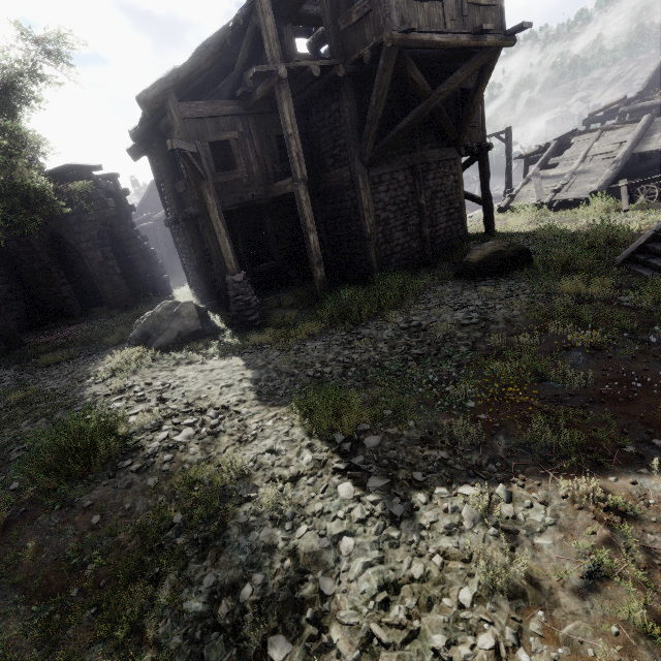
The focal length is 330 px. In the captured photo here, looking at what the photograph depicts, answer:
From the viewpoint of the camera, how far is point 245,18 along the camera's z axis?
8734mm

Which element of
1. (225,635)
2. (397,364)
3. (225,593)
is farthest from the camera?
(397,364)

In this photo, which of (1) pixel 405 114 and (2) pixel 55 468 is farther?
(1) pixel 405 114

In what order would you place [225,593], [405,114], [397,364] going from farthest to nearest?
[405,114]
[397,364]
[225,593]

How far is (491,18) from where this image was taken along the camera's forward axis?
32.6ft

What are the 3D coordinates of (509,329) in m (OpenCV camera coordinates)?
(3.87, -0.01, 7.13)

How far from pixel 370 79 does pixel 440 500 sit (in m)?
12.1

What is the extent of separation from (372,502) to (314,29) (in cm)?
1724

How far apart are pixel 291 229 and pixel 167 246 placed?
20265mm

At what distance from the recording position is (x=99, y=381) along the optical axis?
758 cm

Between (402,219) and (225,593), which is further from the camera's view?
(402,219)

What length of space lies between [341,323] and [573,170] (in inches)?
723

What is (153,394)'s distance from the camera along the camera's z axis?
663 cm

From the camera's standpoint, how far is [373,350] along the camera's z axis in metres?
7.45

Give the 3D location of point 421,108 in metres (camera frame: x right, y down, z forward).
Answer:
(2.91, -7.06, 10.53)

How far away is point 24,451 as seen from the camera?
5203 millimetres

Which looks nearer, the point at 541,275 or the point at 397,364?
the point at 397,364

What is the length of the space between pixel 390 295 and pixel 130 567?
822 cm

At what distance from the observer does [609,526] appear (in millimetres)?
3025

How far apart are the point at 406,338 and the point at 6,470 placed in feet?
24.3

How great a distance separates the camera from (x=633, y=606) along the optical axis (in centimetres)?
248

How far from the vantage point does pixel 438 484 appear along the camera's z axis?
380 centimetres

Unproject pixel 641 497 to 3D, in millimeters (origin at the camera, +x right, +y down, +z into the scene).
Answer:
(2858, 1531, 3033)
